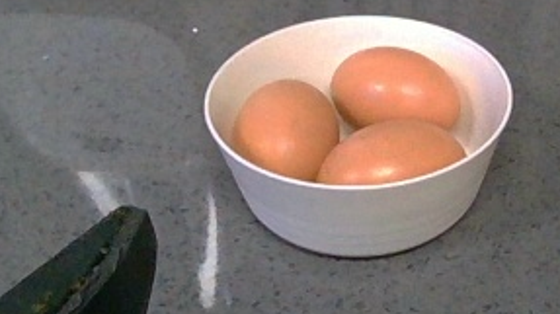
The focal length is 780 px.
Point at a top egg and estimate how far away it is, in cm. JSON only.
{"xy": [387, 82], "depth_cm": 32.3}
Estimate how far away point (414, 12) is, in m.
0.457
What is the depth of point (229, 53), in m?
0.417
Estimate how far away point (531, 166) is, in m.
0.333
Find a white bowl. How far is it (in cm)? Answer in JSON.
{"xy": [322, 219], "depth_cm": 26.6}
